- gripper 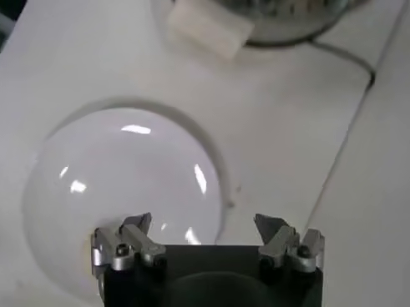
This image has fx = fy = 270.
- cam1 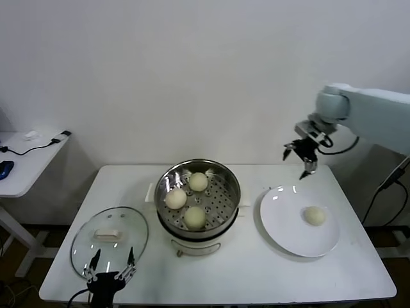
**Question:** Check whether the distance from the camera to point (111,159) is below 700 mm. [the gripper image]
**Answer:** Yes

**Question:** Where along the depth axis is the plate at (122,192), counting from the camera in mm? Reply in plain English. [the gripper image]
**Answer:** The plate at (122,192) sits about 438 mm away.

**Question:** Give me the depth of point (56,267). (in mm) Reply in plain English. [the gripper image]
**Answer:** Depth: 414 mm.

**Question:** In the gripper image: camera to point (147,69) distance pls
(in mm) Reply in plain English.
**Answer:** Depth: 446 mm.

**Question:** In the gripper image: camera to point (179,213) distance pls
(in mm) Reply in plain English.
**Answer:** 451 mm from the camera.

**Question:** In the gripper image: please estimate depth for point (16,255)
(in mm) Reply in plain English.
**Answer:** It's about 411 mm away.

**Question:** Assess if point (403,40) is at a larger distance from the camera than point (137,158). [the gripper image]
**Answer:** Yes

